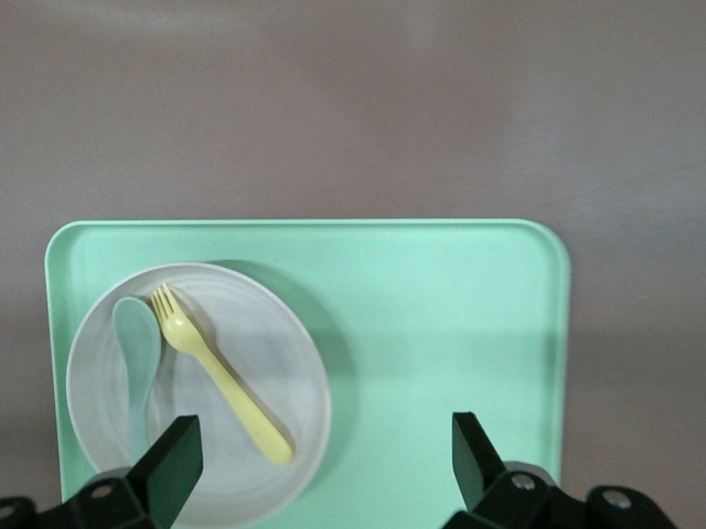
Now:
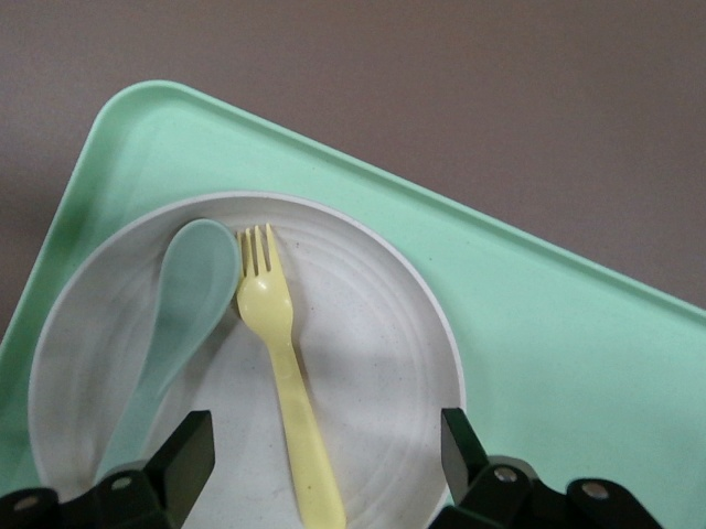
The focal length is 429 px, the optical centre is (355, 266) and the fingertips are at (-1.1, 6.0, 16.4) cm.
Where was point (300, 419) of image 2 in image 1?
[235, 394]
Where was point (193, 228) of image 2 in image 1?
[119, 306]
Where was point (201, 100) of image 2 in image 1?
[97, 225]
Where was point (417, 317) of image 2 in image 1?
[276, 306]
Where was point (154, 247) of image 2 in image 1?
[108, 324]
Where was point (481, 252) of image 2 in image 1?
[306, 242]
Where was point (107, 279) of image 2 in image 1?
[90, 354]
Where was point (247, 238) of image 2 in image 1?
[156, 297]
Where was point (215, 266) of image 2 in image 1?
[142, 323]
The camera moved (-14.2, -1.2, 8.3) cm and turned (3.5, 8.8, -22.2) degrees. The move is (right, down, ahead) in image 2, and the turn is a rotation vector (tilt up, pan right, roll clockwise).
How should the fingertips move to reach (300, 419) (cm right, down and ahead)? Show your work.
In image 1: (235, 394)
Lens distortion: small
With the camera's turn undone = (235, 394) rotated by (-3.5, -8.8, 22.2) degrees = (110, 359)
Parallax in x = 110 - 300 = -190 px
Pixels from centre = 110 - 355 = -245 px
Depth = (focal length * move right - pixels from centre * move ahead) / parallax = (429 * (-14.2) - (-245) * 8.3) / (-190) = (-6091.8 - (-2033.5)) / (-190) = -4058.3 / (-190) = 21.4 cm
Right of the camera = (x - centre x) * depth / focal length = (300 - 355) * 21.4 / 429 = -2.7 cm
Down from the camera = (y - centre y) * depth / focal length = (419 - 266) * 21.4 / 429 = 7.6 cm
From the fingertips = (right, down, depth) - fingertips = (-2.7, 7.6, 21.4) - (-1.1, 6.0, 16.4) = (-1.6, 1.6, 5.0) cm
Is that point where the fingertips would close? no
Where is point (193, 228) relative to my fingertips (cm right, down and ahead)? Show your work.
In image 1: (119, 306)
Lens distortion: small
With the camera's turn undone = (119, 306) rotated by (-3.5, -8.8, 22.2) degrees = (23, 222)
Parallax in x = 23 - 193 = -170 px
Pixels from centre = 23 - 355 = -332 px
Depth = (focal length * move right - pixels from centre * move ahead) / parallax = (429 * (-14.2) - (-332) * 8.3) / (-170) = (-6091.8 - (-2755.6)) / (-170) = -3336.2 / (-170) = 19.6 cm
Right of the camera = (x - centre x) * depth / focal length = (193 - 355) * 19.6 / 429 = -7.4 cm
Down from the camera = (y - centre y) * depth / focal length = (228 - 266) * 19.6 / 429 = -1.7 cm
From the fingertips = (right, down, depth) - fingertips = (-7.4, -1.7, 19.6) - (-1.1, 6.0, 16.4) = (-6.3, -7.7, 3.2) cm
Is that point where the fingertips would close? no
